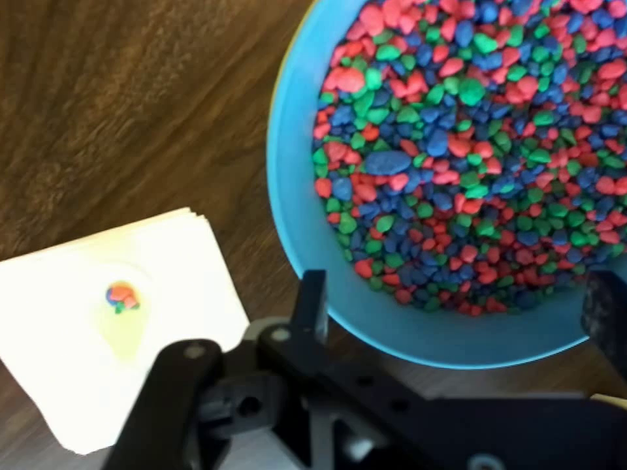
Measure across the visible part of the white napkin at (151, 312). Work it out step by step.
Physical span ≈ 12.7 cm
Endpoints: (9, 369), (231, 281)
Span in pixels = √((231 − 9)² + (369 − 281)²) = 239 px
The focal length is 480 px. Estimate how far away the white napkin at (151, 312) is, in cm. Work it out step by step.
Depth = focal length × physical span / span in pixels = 480 × 12.7 / 239 = 25.5 cm
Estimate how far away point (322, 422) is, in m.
0.10
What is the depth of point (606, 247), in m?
0.21
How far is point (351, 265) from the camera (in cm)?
20.6
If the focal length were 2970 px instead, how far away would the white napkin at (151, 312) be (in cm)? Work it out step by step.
Depth = focal length × physical span / span in pixels = 2970 × 12.7 / 239 = 157.8 cm
